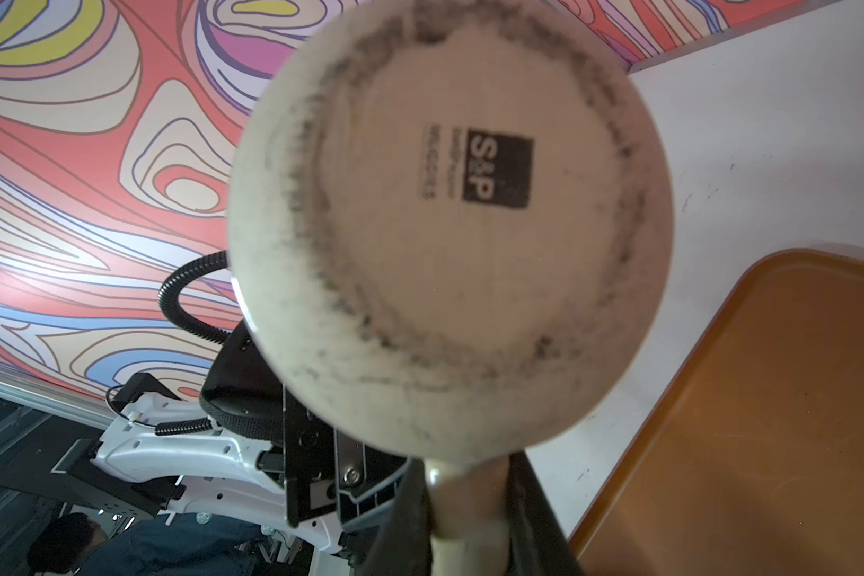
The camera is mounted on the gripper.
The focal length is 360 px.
* **closer_to_gripper the brown tray at 807,458 or the handle at 467,511:** handle
